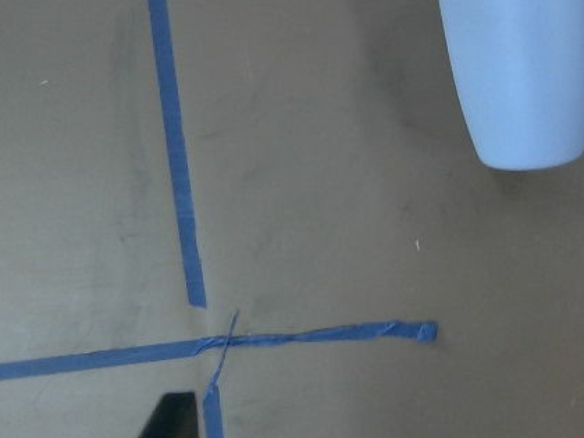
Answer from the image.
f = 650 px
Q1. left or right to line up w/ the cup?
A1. right

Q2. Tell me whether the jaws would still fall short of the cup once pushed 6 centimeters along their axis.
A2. yes

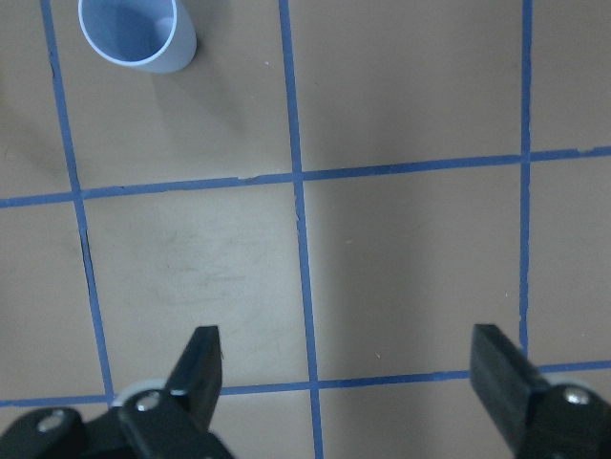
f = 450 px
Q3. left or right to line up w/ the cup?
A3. left

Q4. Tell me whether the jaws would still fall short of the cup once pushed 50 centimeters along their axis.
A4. no

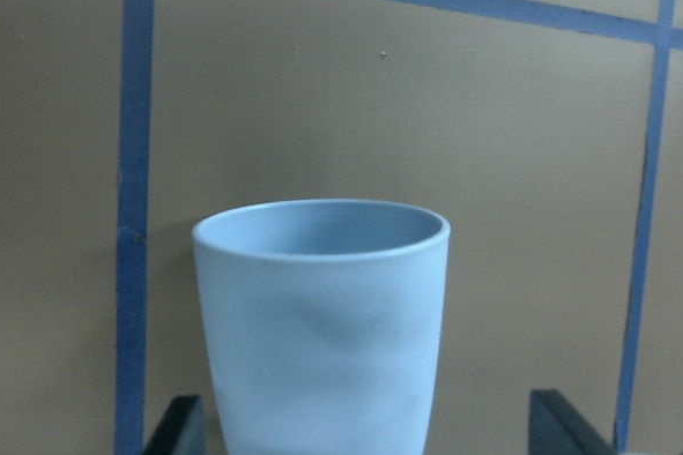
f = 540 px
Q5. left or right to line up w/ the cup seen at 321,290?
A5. left

